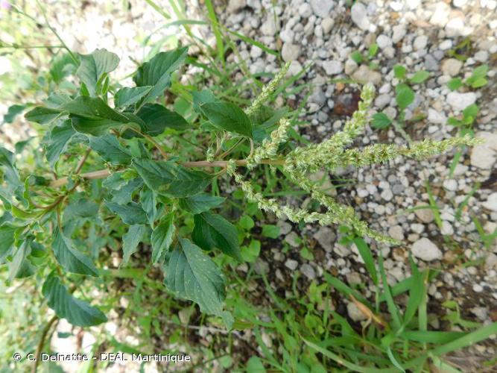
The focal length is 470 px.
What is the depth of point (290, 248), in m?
0.446
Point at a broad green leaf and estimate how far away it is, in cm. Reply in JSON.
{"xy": [171, 177], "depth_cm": 26.6}
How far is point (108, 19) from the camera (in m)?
0.529
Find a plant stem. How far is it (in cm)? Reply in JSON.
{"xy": [184, 164], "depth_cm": 30.6}
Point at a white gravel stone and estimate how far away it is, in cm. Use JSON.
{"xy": [426, 250], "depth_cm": 40.2}
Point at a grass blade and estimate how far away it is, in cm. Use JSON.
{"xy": [366, 258], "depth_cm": 39.5}
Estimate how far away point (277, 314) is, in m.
0.444
